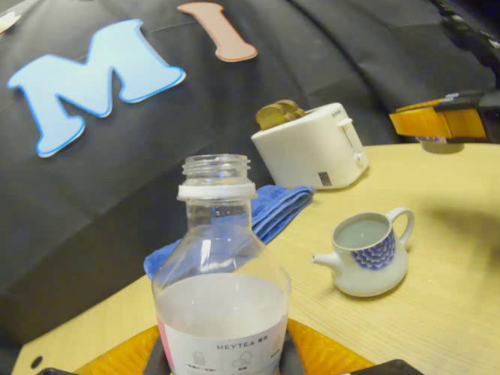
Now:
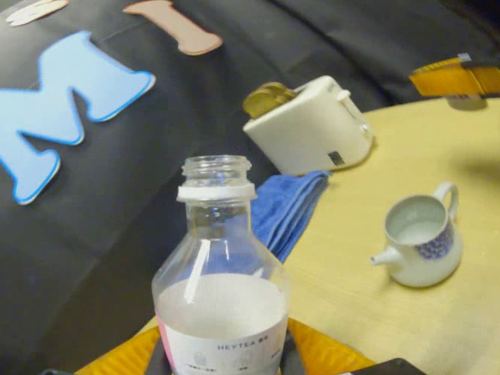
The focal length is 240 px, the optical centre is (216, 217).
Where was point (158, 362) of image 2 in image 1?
on the gripper
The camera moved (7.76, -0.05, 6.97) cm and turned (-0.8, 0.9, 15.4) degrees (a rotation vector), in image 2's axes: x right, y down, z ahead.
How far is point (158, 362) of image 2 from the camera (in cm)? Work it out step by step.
Match in image 1: it moves with the camera, so can't triangulate
Depth ≈ 8.4 cm
